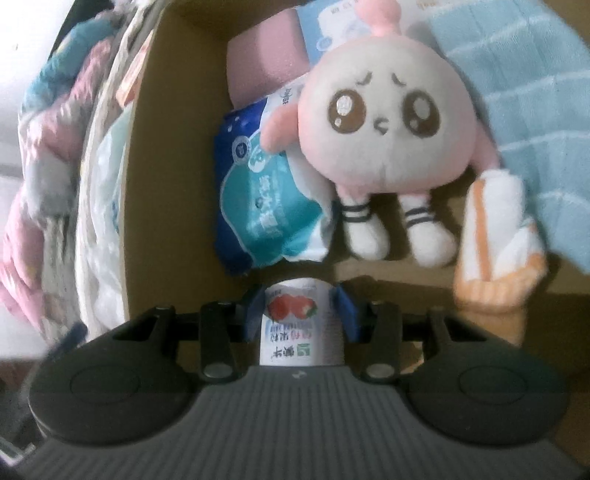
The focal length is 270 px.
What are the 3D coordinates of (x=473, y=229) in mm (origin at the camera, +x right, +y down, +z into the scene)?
(90, 1, 123)

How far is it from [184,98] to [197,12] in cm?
11.8

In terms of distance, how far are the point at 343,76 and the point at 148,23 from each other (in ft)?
3.012

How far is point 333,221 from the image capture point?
17.1cm

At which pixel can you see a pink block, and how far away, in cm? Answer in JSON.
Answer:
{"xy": [265, 70], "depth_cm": 21.9}

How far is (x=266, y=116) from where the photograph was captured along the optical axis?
0.182 m

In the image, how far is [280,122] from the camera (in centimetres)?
15.3

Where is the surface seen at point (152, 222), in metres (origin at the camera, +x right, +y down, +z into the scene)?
(-0.097, -0.003, 0.163)

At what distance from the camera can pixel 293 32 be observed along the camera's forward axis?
20.9cm

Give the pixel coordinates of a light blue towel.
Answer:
[523,74]

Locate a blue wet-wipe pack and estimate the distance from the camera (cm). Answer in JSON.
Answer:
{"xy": [261, 206], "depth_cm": 17.6}

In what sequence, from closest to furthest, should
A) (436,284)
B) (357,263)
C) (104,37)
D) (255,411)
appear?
(255,411)
(436,284)
(357,263)
(104,37)

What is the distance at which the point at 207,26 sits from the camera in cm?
23.2

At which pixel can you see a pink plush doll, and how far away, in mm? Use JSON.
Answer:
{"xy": [383, 125], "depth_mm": 111}

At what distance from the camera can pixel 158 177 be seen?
17.2 centimetres

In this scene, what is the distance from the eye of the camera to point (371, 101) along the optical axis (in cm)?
10.9

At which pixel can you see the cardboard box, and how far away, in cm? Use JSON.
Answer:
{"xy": [143, 158], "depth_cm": 16.6}

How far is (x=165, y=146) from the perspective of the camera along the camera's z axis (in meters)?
0.182

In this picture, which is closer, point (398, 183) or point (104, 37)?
point (398, 183)

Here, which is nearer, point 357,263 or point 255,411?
point 255,411

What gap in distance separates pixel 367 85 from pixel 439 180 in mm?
61

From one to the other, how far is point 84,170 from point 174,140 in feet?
1.467

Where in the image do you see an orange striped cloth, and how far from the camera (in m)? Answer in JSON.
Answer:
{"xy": [494, 251], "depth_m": 0.113}
